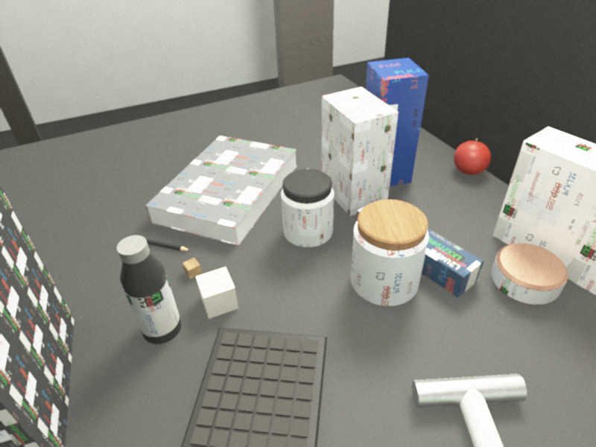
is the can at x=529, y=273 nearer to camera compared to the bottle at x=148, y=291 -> no
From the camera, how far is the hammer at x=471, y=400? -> Estimated at 445 mm.
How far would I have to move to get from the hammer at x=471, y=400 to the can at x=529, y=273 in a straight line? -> The distance is about 199 mm.
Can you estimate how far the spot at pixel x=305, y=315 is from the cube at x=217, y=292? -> The distance is about 114 mm.
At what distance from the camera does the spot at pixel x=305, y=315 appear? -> About 564 mm.
